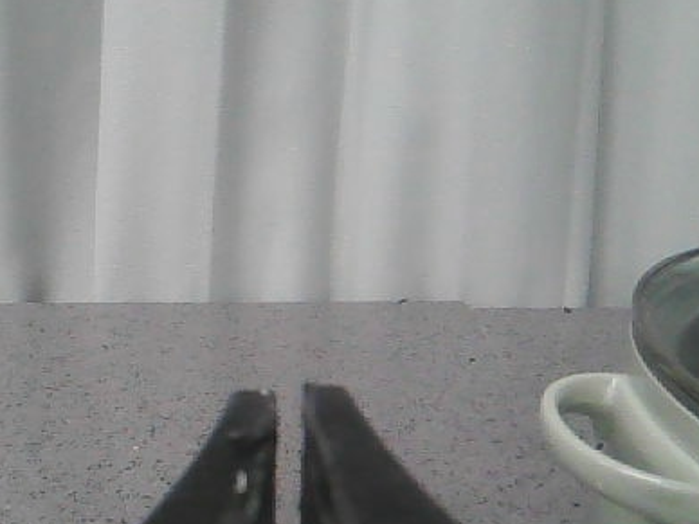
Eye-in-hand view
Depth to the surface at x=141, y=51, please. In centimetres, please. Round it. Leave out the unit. 61
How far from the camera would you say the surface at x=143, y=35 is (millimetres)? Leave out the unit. 607
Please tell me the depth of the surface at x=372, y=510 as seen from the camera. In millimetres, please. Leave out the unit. 81
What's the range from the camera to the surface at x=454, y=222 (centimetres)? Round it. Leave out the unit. 68
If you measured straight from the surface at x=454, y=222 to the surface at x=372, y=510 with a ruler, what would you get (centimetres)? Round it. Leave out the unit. 61
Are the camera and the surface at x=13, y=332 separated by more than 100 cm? no
